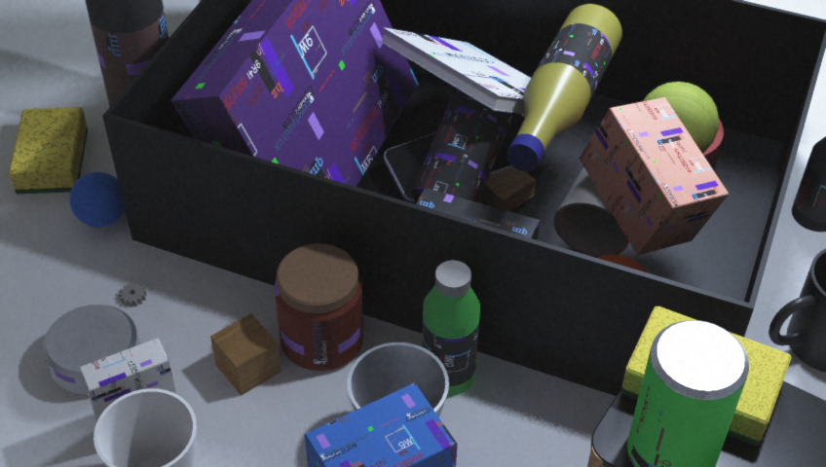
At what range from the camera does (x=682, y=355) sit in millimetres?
826

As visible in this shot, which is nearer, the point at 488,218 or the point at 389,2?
the point at 488,218

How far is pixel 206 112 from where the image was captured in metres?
1.112

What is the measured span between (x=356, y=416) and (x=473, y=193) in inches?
13.97

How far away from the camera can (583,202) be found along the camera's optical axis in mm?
1125

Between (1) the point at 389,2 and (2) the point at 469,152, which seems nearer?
(2) the point at 469,152

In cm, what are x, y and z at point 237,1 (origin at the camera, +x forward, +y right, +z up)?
(131.5, -18.8, 24.8)

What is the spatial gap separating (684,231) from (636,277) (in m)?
0.114

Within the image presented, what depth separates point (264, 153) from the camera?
45.02 inches

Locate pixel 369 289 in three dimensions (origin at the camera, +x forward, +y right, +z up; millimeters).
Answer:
(1158, -41, -53)

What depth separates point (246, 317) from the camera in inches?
44.51

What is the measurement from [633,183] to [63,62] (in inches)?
28.33

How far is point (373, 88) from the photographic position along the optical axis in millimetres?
1302

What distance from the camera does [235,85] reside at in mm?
1110

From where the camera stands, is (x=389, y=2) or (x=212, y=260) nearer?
(x=212, y=260)

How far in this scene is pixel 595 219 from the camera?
1.196 meters

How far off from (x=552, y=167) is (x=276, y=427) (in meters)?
0.430
